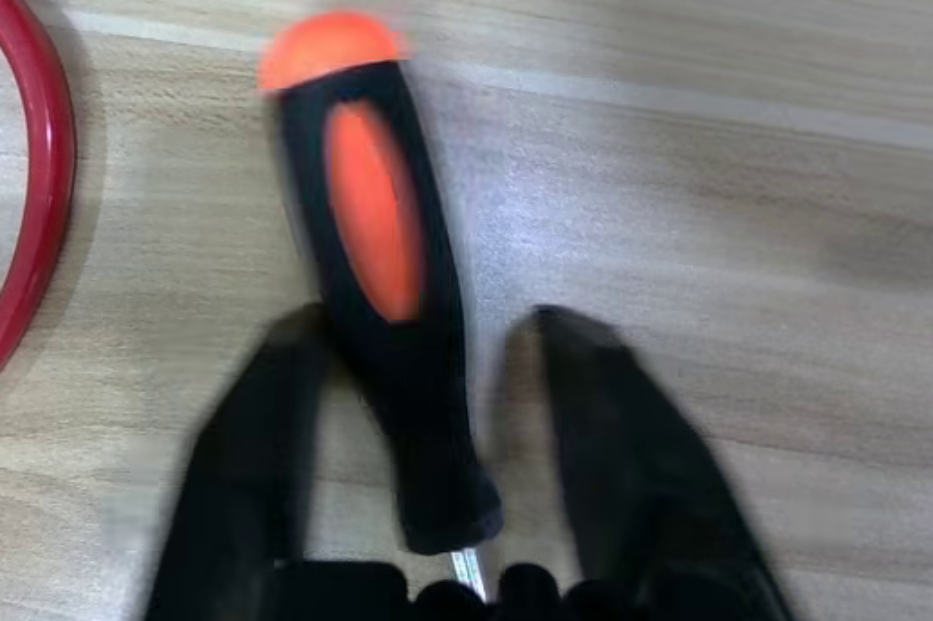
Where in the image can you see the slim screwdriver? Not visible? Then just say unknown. (381,347)
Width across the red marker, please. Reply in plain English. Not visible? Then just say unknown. unknown
